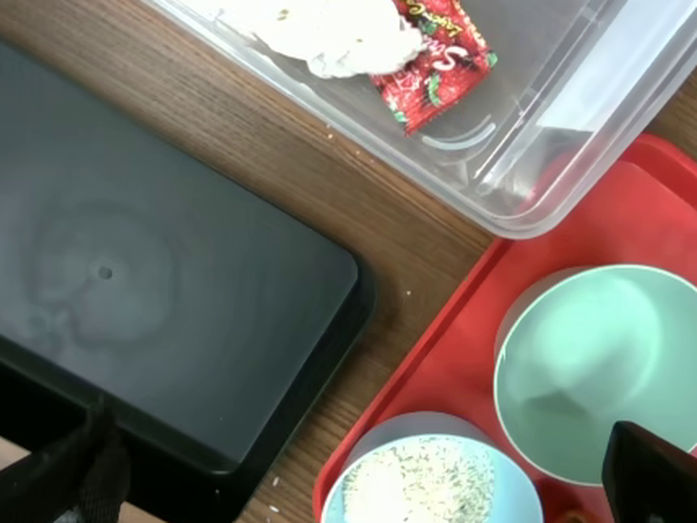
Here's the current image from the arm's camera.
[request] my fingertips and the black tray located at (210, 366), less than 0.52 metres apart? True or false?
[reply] true
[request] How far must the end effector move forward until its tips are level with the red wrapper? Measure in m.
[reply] approx. 0.197 metres
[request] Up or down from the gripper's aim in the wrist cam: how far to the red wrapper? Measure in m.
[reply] up: 0.045 metres
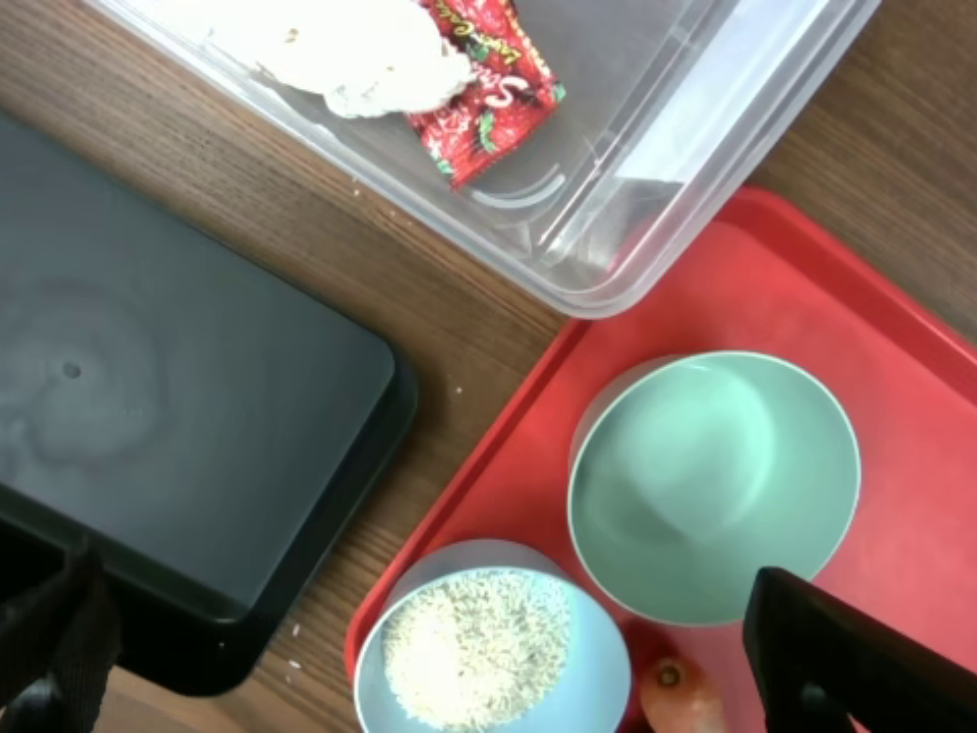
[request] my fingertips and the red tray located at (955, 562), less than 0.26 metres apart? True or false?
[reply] false
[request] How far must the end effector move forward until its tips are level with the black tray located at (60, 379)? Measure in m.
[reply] approx. 0.190 metres
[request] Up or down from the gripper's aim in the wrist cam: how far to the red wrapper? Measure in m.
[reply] up: 0.052 metres
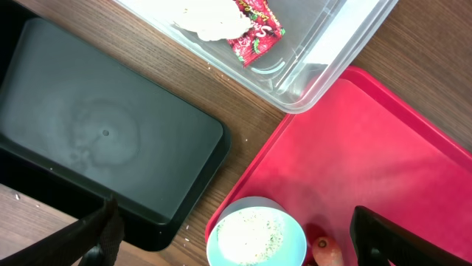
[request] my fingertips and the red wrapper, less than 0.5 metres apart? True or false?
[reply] true
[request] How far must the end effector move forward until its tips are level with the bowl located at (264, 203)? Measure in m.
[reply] approx. 0.155 metres
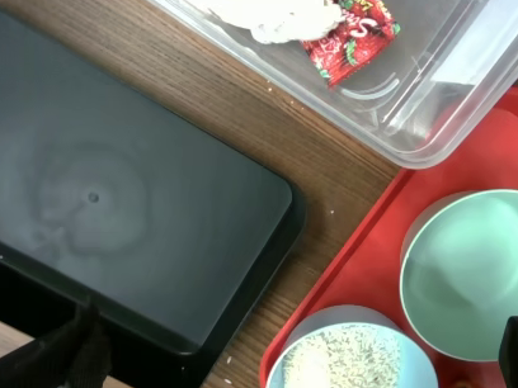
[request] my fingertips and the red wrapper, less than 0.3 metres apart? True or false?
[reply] true
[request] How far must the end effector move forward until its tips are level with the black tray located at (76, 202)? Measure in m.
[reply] approx. 0.192 metres
